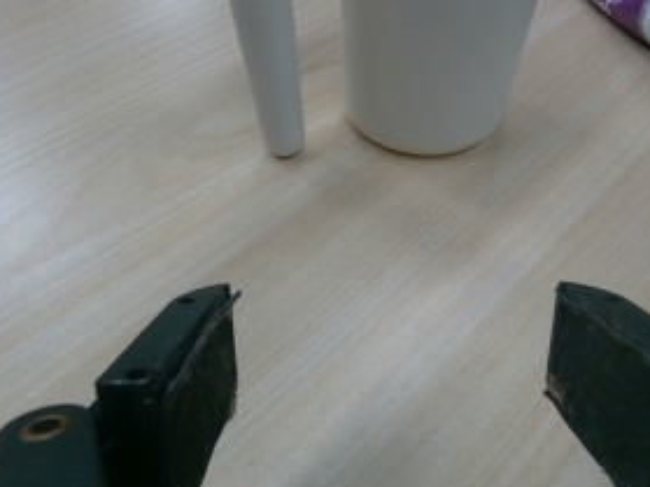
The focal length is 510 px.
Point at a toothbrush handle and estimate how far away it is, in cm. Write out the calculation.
Location: (266, 71)
Endpoints: (250, 81), (298, 70)
Apparent span = √((298 − 250)² + (81 − 70)²) = 49 px
Actual span ≈ 1.8 cm
Depth = focal length × actual span ÷ apparent span = 510 × 1.8 ÷ 49 = 18.7 cm
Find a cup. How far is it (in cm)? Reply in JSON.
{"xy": [439, 71], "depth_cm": 18.1}
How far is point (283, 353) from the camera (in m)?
0.159
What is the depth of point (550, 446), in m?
0.140
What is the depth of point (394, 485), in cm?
13.5
